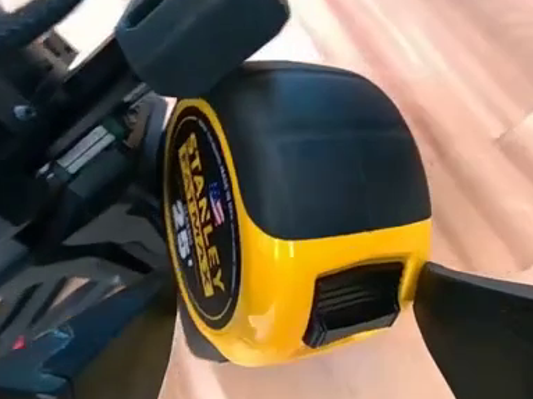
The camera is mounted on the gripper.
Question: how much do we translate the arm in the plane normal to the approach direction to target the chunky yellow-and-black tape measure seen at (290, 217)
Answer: 0.4 cm left and 2.4 cm up

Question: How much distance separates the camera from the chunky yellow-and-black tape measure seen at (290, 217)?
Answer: Approximately 8.9 cm

